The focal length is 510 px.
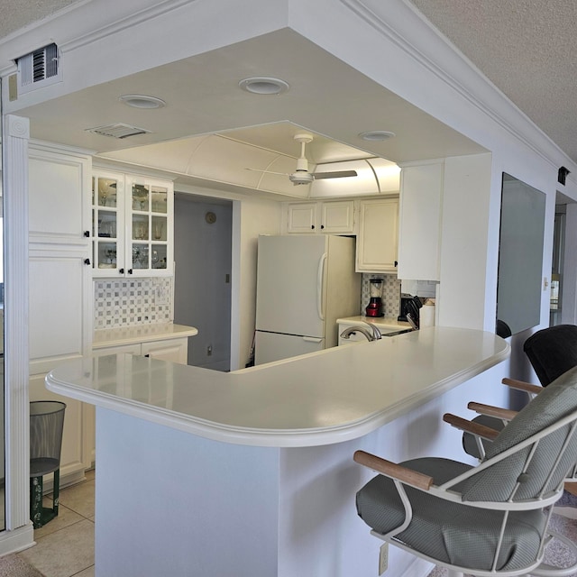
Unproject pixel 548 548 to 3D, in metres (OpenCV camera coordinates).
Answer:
(1.30, 1.30, 2.56)

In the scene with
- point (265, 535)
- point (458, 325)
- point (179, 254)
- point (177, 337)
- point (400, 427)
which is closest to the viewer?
point (265, 535)

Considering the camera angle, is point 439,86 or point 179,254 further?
point 179,254

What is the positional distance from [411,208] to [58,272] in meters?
2.13

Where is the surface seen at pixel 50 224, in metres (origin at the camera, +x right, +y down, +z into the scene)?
(-1.32, -0.35, 2.85)

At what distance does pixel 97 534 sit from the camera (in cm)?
192

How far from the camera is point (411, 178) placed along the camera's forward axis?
3154 mm

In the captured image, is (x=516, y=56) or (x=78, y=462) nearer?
(x=516, y=56)

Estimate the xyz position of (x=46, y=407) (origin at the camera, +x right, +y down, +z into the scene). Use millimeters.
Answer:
(-1352, 662, 2867)

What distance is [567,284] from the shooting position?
5438 mm

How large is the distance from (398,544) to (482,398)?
5.87 feet

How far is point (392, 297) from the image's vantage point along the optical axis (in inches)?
200

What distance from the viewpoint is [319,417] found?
52.2 inches

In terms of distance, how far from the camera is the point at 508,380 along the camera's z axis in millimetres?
2412

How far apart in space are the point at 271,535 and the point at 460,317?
1.97 m

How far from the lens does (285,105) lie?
6.69ft

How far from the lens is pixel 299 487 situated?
1505mm

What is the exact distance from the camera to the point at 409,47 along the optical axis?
1.92 metres

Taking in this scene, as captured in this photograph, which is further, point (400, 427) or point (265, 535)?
point (400, 427)

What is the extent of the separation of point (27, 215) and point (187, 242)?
11.3 ft

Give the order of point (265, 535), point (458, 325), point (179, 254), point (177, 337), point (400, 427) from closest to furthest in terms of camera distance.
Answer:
1. point (265, 535)
2. point (400, 427)
3. point (458, 325)
4. point (177, 337)
5. point (179, 254)

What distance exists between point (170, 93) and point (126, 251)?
201 cm

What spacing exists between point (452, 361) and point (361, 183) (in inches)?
114
